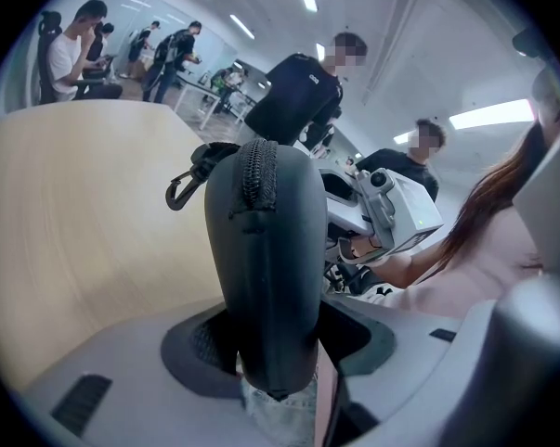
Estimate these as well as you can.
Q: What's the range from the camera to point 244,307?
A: 5.9 centimetres from the camera.
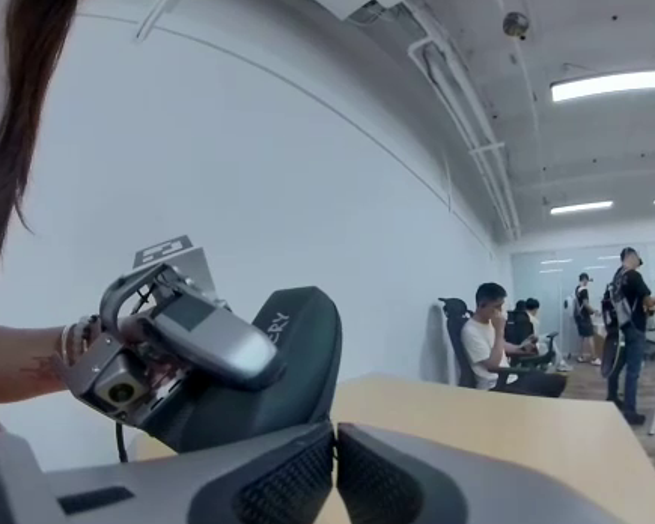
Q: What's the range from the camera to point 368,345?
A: 105.5 centimetres from the camera.
